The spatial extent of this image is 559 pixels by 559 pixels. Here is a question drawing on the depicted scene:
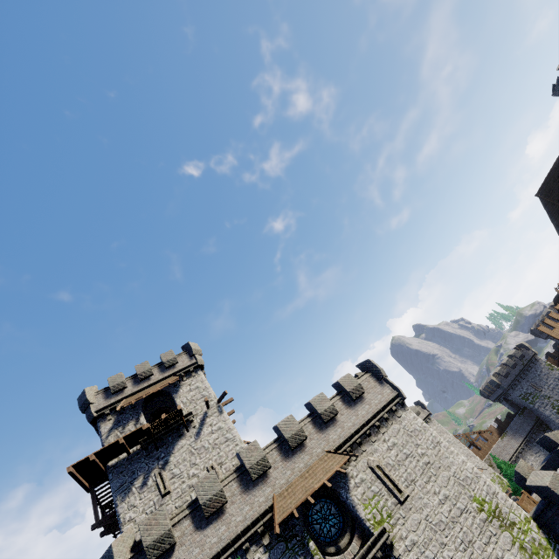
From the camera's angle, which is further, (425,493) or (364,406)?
(364,406)

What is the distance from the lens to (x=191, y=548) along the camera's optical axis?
47.4ft

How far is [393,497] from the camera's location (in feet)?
55.5

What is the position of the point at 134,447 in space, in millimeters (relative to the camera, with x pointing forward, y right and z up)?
(23484, -12219, -14127)

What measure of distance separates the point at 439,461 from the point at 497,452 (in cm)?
4747

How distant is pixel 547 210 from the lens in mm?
36156

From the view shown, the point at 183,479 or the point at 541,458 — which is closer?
the point at 183,479

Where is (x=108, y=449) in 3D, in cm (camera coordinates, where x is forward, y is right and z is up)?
(2180, -1332, -1325)

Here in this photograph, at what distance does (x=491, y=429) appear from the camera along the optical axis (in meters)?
54.0

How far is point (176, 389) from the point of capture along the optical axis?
27891 millimetres

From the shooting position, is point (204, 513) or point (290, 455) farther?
point (290, 455)

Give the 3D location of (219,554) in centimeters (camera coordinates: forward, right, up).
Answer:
(1434, -307, -1409)

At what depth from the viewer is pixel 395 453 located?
62.0 feet

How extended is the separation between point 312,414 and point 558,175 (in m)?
42.0

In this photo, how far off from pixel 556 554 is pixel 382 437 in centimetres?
978

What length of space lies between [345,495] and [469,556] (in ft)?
22.0

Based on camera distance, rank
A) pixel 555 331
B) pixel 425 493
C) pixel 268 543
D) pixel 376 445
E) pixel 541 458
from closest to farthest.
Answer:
pixel 268 543 < pixel 425 493 < pixel 376 445 < pixel 555 331 < pixel 541 458

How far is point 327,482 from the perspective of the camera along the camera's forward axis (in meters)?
16.3

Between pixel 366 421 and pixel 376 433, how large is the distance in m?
1.04

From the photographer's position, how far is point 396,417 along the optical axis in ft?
68.7

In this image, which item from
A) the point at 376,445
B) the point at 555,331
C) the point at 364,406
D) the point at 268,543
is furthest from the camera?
the point at 555,331

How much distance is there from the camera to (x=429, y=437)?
19.9 meters

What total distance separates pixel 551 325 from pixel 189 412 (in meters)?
40.2
